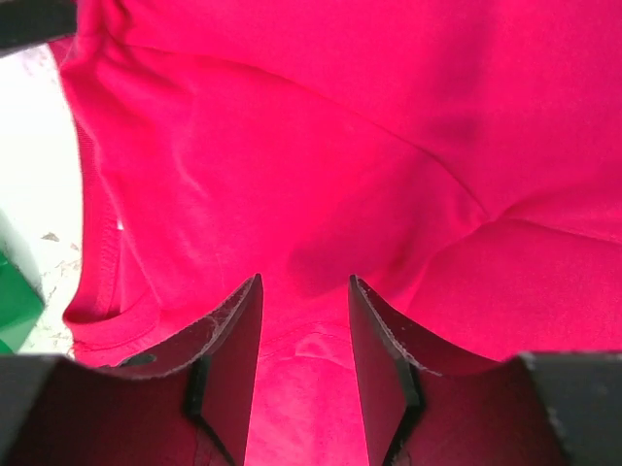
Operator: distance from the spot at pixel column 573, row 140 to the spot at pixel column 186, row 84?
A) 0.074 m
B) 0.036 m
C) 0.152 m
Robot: C
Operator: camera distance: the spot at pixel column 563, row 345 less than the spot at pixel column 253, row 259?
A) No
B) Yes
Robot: B
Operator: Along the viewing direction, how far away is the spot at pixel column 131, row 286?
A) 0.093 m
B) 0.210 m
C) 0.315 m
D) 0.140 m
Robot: B
